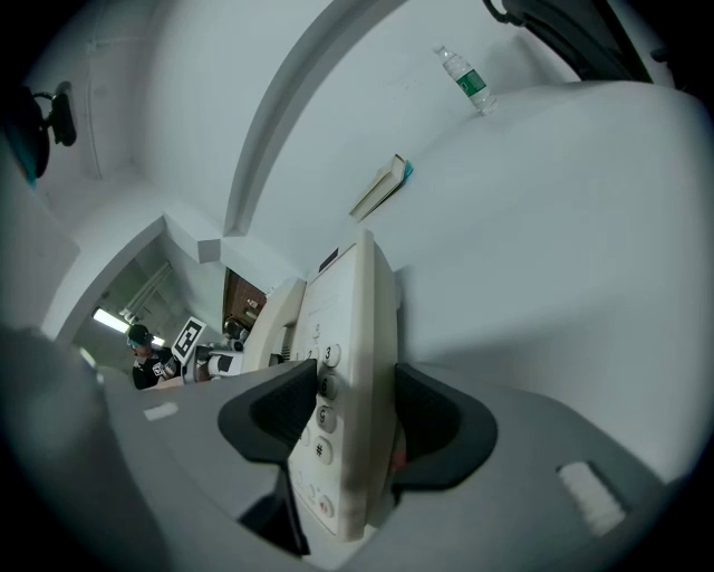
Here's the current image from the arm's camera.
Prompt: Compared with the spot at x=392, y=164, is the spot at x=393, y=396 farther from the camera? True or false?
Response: False.

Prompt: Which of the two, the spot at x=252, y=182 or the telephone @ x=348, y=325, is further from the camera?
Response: The spot at x=252, y=182.

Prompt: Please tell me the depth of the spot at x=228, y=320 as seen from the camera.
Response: 232.3 centimeters.

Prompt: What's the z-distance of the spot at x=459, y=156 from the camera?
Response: 26.5 centimeters.

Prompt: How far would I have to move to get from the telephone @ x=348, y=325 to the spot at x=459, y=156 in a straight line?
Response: 38.9 centimeters.

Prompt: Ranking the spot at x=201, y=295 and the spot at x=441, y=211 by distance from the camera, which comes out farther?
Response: The spot at x=201, y=295.

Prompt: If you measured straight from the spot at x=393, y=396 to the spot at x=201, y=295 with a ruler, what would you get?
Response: 396.2 centimeters.

